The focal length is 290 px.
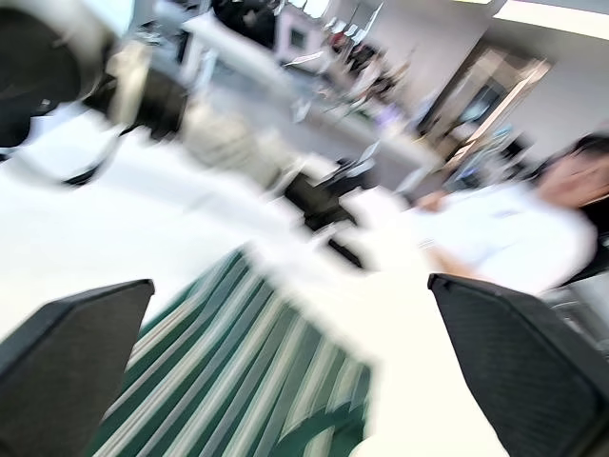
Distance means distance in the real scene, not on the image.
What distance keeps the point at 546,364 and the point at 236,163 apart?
11.88 inches

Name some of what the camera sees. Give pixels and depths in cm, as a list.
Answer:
- striped shirt (238, 380): 26.8 cm

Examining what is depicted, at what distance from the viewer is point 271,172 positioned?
1.063 ft

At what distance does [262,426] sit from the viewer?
250 millimetres

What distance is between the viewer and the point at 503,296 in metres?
0.068

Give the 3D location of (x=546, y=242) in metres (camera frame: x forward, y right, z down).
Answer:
(0.774, 0.653, -0.015)

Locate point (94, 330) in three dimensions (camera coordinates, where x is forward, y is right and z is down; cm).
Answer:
(7.2, -5.2, 2.1)

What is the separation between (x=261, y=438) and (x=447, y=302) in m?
0.224

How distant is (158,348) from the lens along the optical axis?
25.6 cm

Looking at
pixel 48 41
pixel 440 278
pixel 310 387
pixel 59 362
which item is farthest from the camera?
pixel 310 387

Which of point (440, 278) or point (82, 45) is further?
point (82, 45)

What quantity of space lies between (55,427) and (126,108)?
26.6 cm

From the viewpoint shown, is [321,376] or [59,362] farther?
[321,376]

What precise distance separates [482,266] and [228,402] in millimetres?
783

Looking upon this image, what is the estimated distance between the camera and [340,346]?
0.352 meters

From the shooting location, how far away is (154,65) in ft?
0.852

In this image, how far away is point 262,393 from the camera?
0.882 feet

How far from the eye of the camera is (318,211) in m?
0.330
